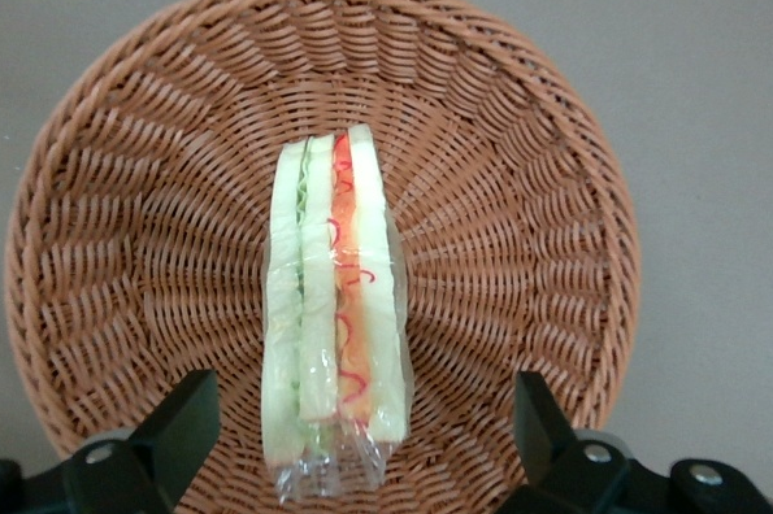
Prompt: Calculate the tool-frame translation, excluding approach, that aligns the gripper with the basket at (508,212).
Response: right by 6.8 cm; up by 3.6 cm

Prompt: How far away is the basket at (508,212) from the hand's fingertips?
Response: 14.4 cm

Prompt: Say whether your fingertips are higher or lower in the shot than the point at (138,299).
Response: lower

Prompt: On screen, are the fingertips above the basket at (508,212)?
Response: no

